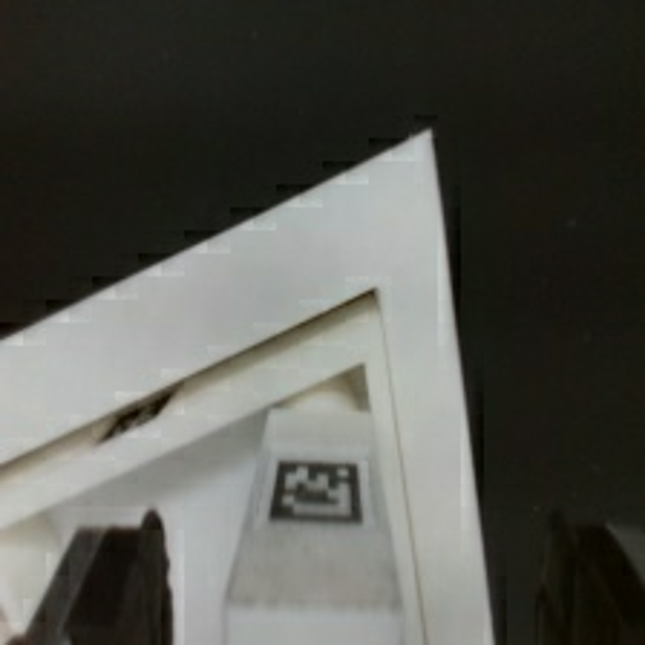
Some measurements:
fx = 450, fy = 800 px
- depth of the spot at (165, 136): 6.1 in
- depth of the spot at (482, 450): 6.5 in
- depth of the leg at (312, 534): 3.6 in
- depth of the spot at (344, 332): 5.3 in
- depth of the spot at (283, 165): 6.2 in
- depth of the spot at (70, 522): 6.6 in
